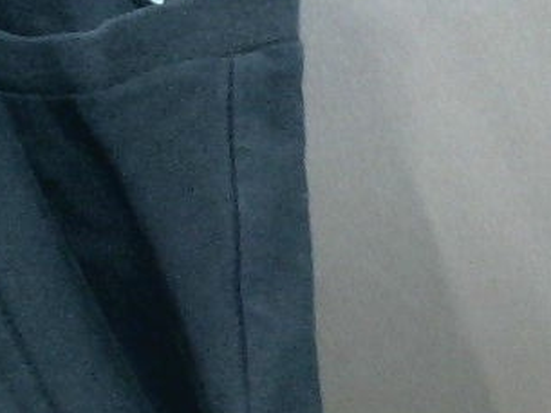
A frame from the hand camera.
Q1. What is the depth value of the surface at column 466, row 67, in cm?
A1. 20.3 centimeters

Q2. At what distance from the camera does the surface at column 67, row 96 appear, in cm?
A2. 18.1 centimeters

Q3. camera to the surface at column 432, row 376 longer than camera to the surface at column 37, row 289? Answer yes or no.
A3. yes

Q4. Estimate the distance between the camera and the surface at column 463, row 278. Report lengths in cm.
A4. 19.4 centimeters

